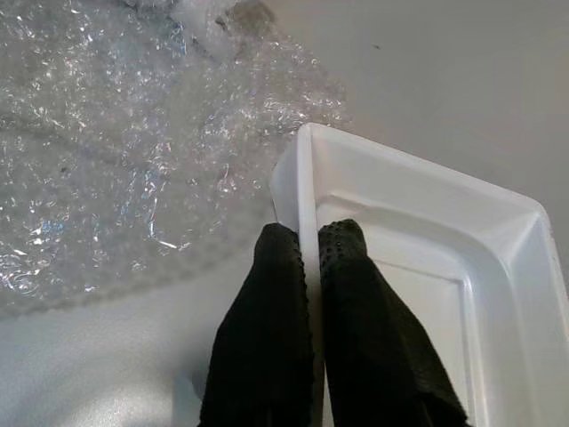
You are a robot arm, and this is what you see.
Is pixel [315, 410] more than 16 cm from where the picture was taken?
No

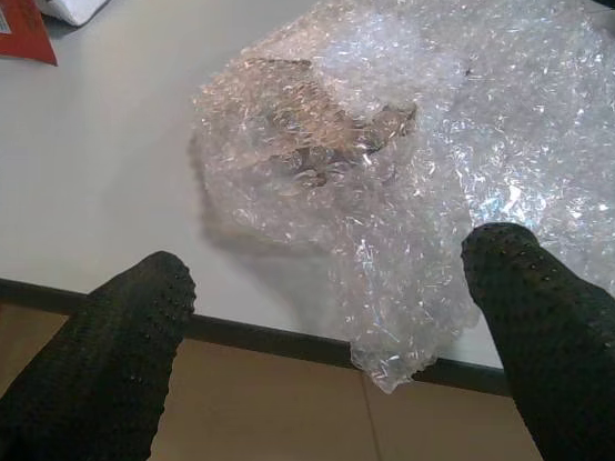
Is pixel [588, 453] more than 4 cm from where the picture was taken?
Yes

